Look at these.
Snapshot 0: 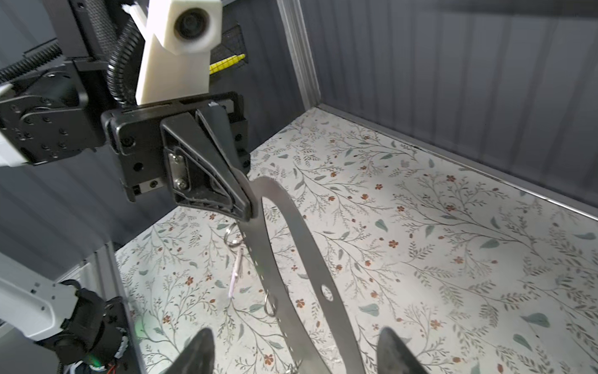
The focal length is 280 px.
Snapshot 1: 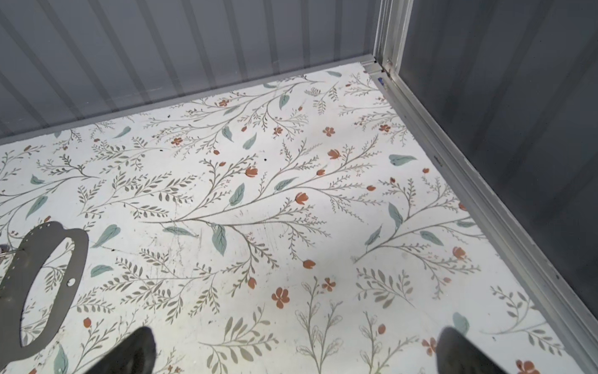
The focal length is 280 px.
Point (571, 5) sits 22.8 cm from the camera.
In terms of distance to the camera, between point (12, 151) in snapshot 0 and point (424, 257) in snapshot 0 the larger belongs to point (424, 257) in snapshot 0.
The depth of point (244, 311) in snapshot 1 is 25.9 cm.
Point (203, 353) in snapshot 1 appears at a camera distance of 24.1 cm.
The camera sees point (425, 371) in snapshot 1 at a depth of 22.2 cm.
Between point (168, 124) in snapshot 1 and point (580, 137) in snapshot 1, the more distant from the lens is point (168, 124) in snapshot 1.
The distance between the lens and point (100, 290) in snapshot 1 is 28.1 cm.
